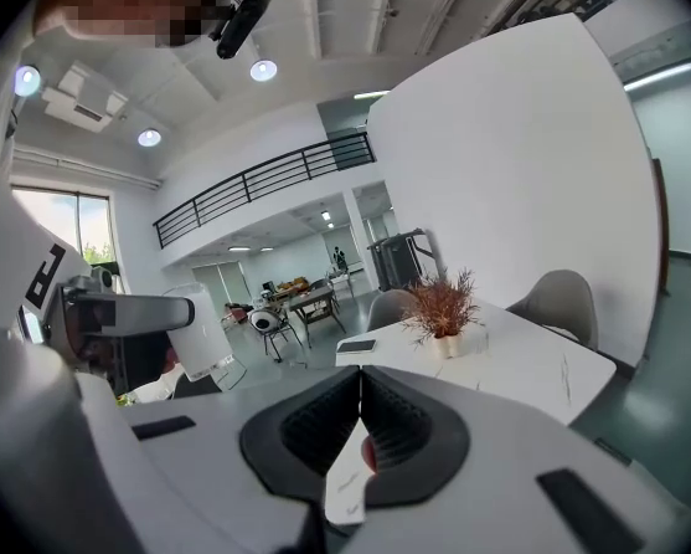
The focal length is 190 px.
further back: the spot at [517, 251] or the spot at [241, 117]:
The spot at [241, 117]
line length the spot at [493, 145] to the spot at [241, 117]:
5.6 m
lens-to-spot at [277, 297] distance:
6.8 m
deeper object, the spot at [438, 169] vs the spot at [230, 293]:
The spot at [230, 293]
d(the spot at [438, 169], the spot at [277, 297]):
6.5 m
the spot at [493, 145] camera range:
1.0 m
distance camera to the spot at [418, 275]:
2.5 m
